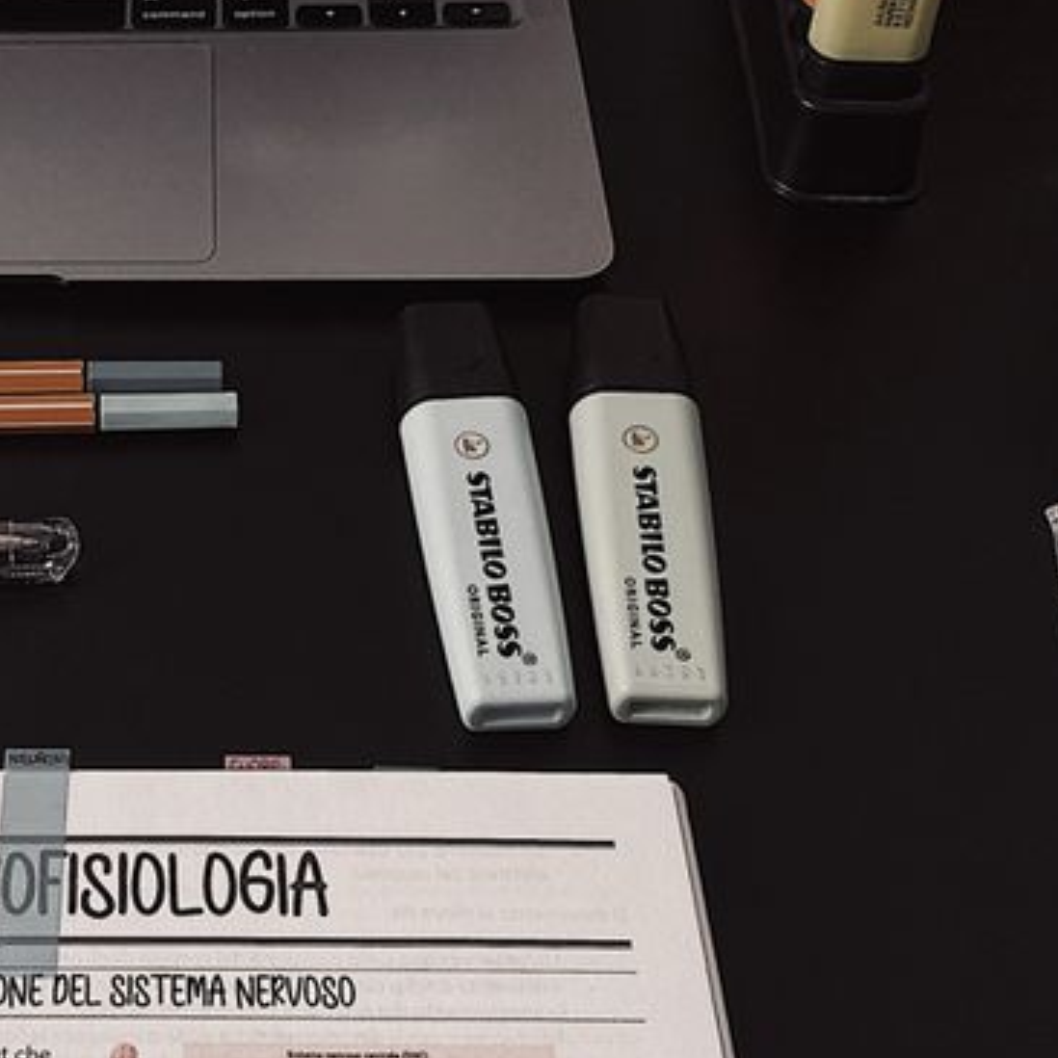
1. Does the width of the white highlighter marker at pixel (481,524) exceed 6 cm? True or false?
false
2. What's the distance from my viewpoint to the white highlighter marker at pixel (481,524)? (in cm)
It's about 73.4 cm away.
